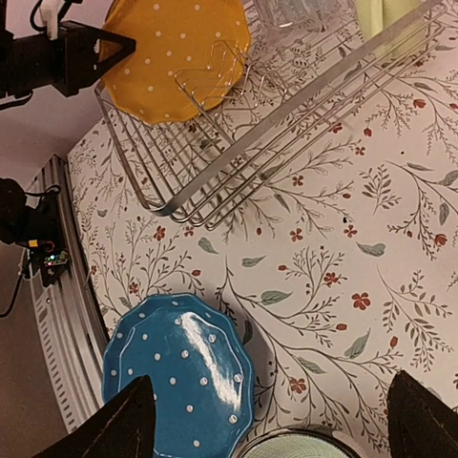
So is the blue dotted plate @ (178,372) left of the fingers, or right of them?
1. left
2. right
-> 1. left
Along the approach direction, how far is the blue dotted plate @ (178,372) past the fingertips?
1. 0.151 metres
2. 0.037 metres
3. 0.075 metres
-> 1. 0.151 metres
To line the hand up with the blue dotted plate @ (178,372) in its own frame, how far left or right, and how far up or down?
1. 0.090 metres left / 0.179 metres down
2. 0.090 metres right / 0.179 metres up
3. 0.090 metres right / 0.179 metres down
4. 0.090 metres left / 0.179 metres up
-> 1. 0.090 metres left / 0.179 metres down
